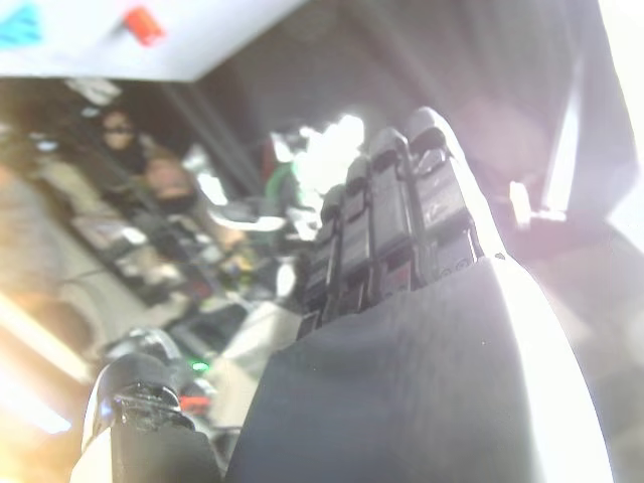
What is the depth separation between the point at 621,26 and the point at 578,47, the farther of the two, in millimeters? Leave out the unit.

155

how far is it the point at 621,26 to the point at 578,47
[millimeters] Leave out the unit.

177

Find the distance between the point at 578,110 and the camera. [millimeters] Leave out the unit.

599

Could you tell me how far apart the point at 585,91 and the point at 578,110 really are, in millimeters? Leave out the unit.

34

